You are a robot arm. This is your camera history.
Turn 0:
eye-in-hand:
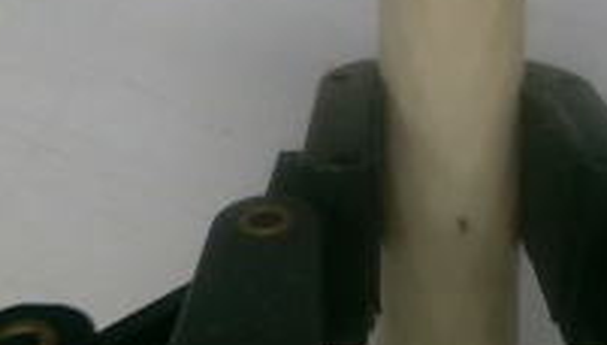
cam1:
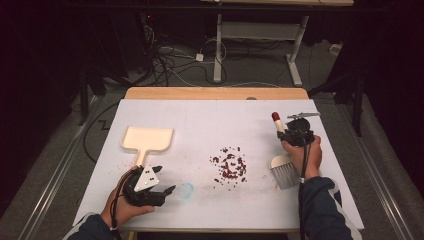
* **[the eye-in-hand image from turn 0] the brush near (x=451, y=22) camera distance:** 3 in.
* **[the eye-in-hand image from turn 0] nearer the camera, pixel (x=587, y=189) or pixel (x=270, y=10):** Pixel (x=587, y=189).
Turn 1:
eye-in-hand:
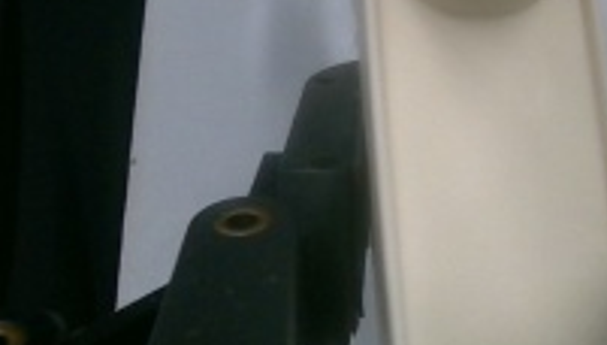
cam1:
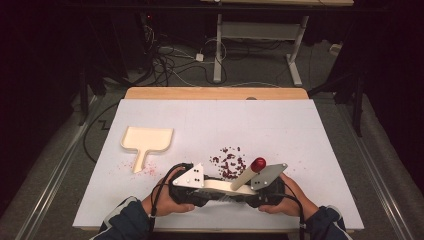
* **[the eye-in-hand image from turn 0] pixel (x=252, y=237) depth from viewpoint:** 3 in.
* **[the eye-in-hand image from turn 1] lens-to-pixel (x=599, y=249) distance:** 3 in.
